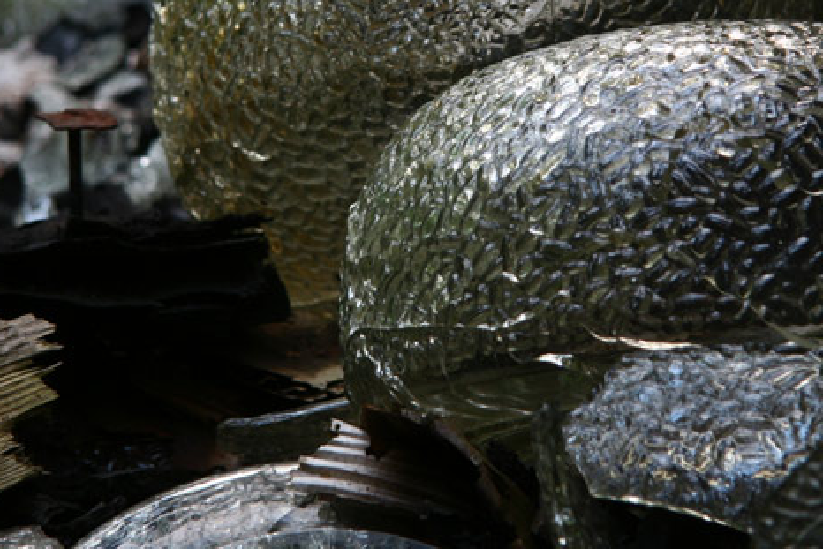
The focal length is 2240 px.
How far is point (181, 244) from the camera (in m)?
0.283
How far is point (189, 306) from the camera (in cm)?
28.2
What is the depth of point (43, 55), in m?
0.384
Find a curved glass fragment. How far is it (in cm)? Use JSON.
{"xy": [723, 219], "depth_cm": 24.2}
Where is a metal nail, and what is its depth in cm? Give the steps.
Pixel: (76, 145)
Opposite edges: (73, 219), (78, 108)
Size in the image = √((78 - 73)² + (219 - 108)²) = 111 px
True size ≈ 1.4 cm
Distance from the camera = focal length × true size / size in the image = 2240 × 1.4 / 111 = 28.3 cm
